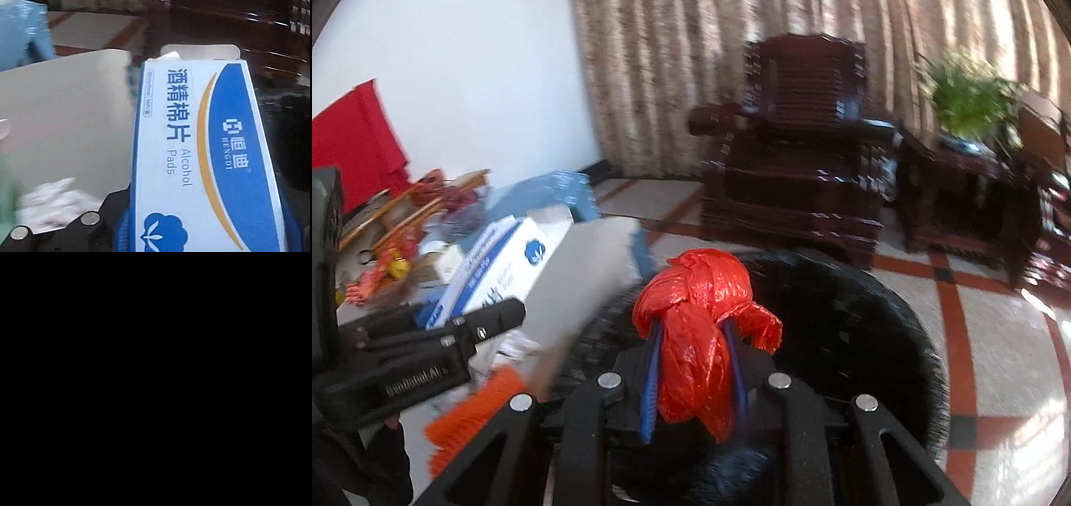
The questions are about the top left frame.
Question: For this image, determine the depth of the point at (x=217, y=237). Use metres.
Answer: Approximately 0.078 m

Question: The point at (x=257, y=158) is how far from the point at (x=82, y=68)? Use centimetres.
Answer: Approximately 39.1 cm

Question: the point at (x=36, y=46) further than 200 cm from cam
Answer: No

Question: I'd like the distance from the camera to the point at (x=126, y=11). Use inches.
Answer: Approximately 76.1 in

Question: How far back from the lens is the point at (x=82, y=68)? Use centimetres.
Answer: Approximately 42.7 cm

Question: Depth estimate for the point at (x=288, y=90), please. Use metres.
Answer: Approximately 0.316 m

